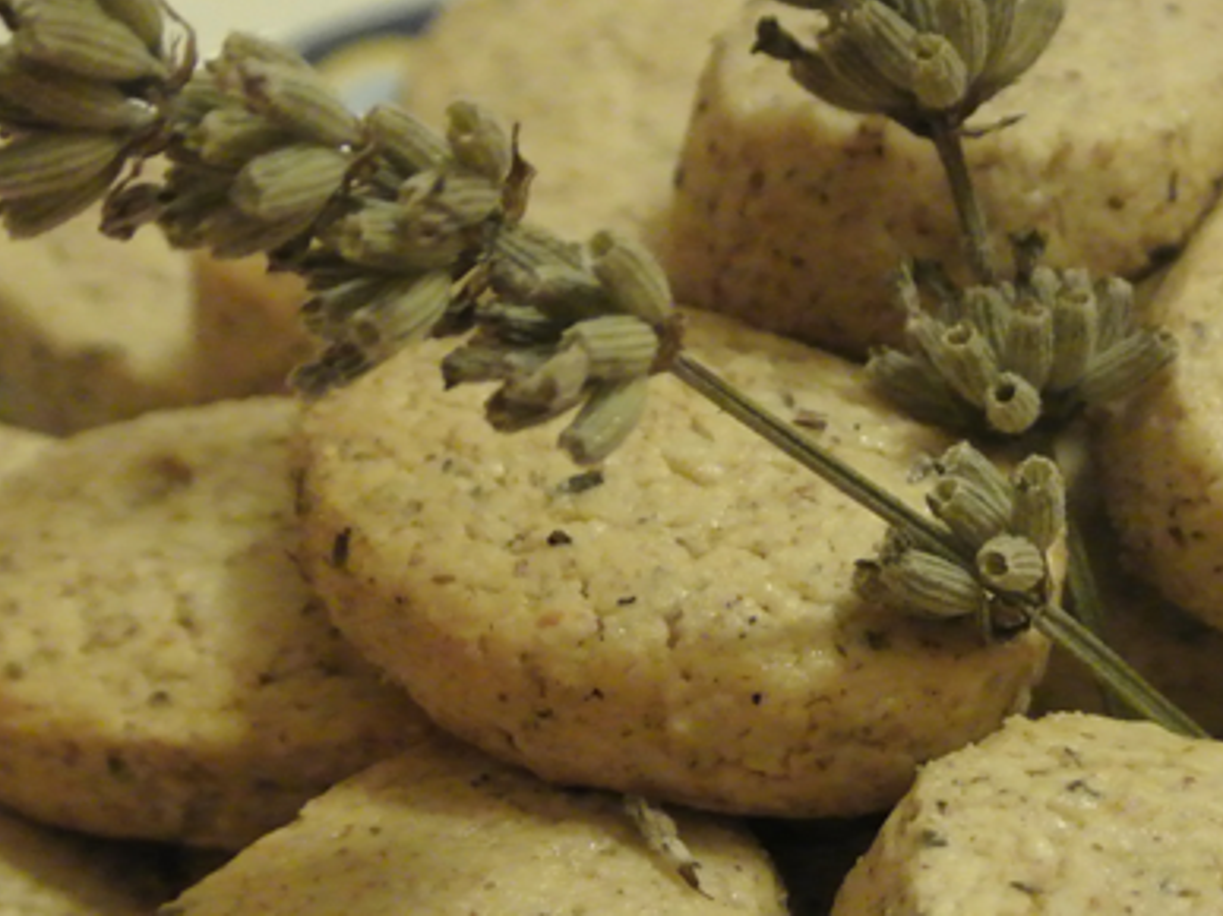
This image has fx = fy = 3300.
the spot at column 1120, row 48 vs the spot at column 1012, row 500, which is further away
the spot at column 1120, row 48
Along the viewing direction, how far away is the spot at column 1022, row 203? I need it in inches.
around 8.2 inches
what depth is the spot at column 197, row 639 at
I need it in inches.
around 8.2 inches
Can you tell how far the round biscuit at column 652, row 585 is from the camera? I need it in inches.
around 7.6 inches
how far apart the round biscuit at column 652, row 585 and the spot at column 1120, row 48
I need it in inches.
around 2.0 inches
